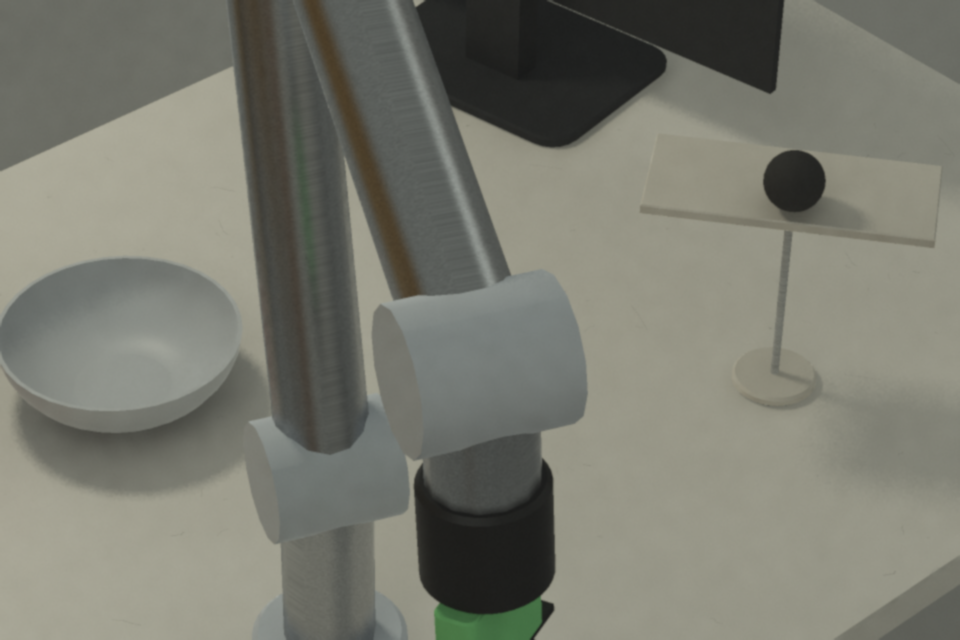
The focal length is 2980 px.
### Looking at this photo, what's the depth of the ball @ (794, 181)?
Close to 2.02 m.

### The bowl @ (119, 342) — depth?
Around 2.20 m.

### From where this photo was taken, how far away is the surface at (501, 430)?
It's about 1.42 m away.

